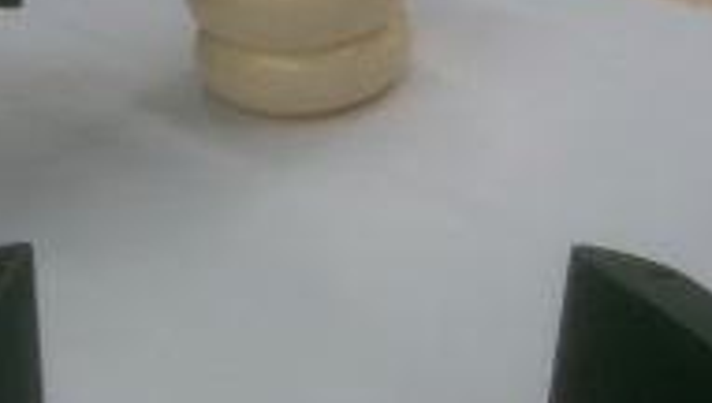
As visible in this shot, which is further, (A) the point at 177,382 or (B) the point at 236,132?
(B) the point at 236,132

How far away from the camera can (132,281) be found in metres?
0.286

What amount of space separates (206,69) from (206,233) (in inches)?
3.91

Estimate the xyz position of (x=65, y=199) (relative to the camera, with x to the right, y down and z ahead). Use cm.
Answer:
(-12.2, -0.1, 32.7)

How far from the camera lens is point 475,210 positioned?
31.6 centimetres

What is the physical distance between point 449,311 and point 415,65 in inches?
6.60

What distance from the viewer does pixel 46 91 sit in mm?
399

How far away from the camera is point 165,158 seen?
0.348 m

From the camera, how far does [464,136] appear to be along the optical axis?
0.356m

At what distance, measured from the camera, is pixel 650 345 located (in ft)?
0.295

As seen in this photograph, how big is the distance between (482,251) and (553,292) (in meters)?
0.029

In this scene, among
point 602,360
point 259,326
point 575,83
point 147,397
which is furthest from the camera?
point 575,83

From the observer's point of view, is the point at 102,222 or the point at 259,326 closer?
the point at 259,326

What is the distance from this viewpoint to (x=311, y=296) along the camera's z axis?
28.0 centimetres

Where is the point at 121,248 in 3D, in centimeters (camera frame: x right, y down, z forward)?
(-9.0, 1.8, 30.1)

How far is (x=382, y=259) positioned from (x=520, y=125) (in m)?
0.104

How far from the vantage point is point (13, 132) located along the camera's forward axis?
370 mm

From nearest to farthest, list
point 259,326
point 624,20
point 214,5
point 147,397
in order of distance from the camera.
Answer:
point 147,397, point 259,326, point 214,5, point 624,20

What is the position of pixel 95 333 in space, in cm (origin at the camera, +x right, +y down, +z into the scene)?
(-8.9, 4.5, 26.6)

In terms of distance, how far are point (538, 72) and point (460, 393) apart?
0.198 meters

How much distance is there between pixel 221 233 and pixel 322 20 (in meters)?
0.100

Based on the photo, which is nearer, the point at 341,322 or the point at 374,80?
the point at 341,322

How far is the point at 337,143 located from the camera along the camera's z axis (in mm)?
355
